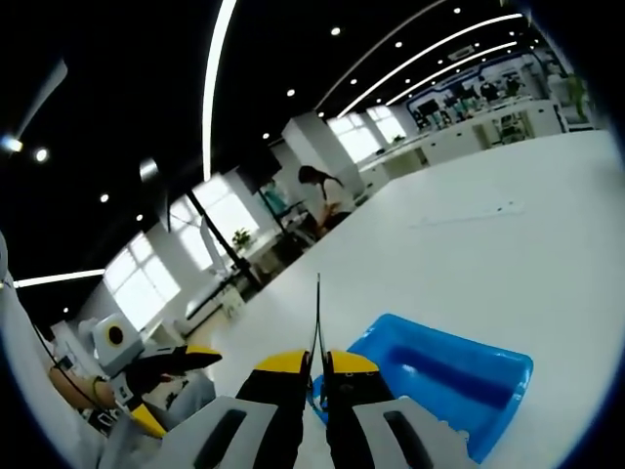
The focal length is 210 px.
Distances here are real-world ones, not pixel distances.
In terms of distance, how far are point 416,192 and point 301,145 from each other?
3.88 metres

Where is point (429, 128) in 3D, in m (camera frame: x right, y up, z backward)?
(3.046, 3.282, -4.176)

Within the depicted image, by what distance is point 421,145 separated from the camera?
2.17m

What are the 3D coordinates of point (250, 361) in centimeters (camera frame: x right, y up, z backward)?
(-13.3, -22.5, -36.4)

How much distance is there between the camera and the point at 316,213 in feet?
7.77

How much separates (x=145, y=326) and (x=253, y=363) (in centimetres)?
465.2

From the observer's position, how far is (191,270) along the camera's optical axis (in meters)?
3.70

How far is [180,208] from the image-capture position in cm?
364.7

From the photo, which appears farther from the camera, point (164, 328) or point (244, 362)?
point (164, 328)

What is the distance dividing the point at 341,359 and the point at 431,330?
10.9cm

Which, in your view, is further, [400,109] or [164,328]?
[400,109]

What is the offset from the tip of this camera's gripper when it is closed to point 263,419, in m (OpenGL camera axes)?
(-0.019, 0.012, 0.081)

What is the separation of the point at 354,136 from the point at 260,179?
165.89 inches

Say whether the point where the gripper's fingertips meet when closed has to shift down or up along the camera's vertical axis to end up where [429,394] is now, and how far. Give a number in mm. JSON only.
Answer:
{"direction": "down", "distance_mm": 71}

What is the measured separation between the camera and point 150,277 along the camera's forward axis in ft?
10.73

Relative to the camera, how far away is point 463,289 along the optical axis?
0.22 m

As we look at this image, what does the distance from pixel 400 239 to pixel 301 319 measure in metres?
0.28

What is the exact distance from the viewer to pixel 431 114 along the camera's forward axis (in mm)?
3856

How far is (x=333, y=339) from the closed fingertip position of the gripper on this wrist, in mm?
189

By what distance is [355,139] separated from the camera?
15.963ft

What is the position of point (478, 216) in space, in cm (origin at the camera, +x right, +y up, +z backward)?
(32.3, 6.9, -31.1)

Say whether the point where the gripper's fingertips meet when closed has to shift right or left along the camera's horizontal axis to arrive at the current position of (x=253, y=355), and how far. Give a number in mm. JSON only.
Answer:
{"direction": "left", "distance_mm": 134}

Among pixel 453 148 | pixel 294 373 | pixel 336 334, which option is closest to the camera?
pixel 294 373

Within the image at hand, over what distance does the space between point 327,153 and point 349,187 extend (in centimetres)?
209.8

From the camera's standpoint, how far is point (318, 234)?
231.5 centimetres

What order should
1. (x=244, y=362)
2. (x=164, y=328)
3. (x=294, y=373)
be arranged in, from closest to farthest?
(x=294, y=373) → (x=244, y=362) → (x=164, y=328)

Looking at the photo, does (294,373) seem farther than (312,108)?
No
